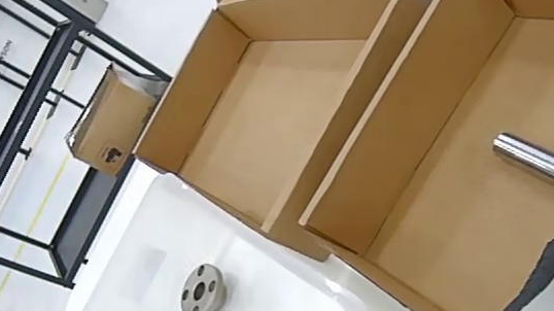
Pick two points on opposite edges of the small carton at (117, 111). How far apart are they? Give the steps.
Physical span ≈ 31.3 cm
Opposite edges: (88, 165), (138, 74)
Apparent span = √((138 − 88)² + (165 − 74)²) = 104 px
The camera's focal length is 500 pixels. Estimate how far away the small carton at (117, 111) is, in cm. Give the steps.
Depth = focal length × physical span ÷ apparent span = 500 × 31.3 ÷ 104 = 150.5 cm
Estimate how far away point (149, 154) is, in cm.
60.9
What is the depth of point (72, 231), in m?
1.545
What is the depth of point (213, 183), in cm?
56.0
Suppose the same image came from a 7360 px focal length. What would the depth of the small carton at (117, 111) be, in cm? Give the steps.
Depth = focal length × physical span ÷ apparent span = 7360 × 31.3 ÷ 104 = 2215.1 cm
